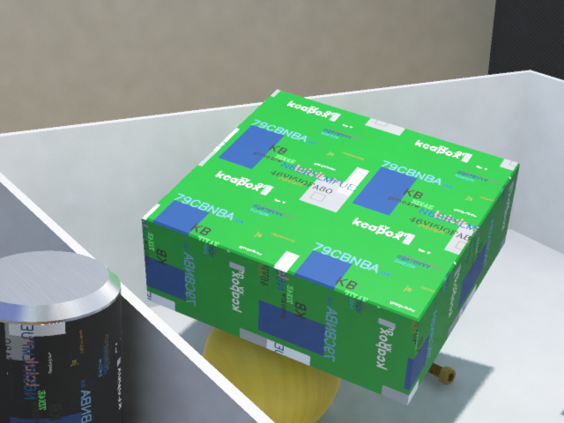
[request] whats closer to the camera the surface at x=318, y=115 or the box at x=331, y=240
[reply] the box at x=331, y=240
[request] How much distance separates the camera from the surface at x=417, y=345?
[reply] 0.436 m
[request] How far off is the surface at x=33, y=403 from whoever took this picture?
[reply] 0.357 m
